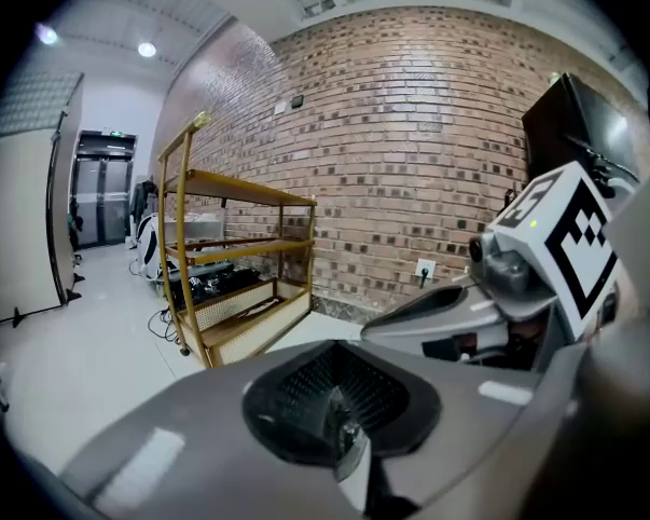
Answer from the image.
The real-world distance between the spot at pixel (245, 219) and the spot at pixel (300, 324) is approximately 90.6 centimetres.
Of the spot at pixel (218, 130) and the spot at pixel (300, 324), the one with the larger depth is the spot at pixel (218, 130).
The camera's distance to the spot at pixel (325, 214) comes out to 91.6 centimetres.
Taking depth into account, the spot at pixel (315, 191) and the spot at pixel (363, 287) are 62.2 centimetres apart.
In this image, the depth of the spot at pixel (363, 287) is roughly 88.4 centimetres.
